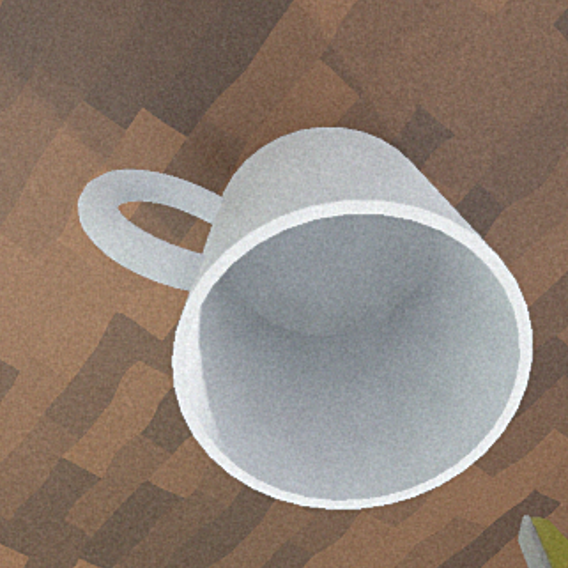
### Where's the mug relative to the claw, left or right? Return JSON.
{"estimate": "right"}

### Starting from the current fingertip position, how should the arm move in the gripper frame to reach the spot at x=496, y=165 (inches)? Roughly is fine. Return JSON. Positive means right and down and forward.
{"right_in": 3, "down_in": -1, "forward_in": 6}

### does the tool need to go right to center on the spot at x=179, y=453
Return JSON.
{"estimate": false}

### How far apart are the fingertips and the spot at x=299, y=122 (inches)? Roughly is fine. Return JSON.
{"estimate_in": 6}

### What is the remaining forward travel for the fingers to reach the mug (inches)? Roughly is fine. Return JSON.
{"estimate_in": 5}

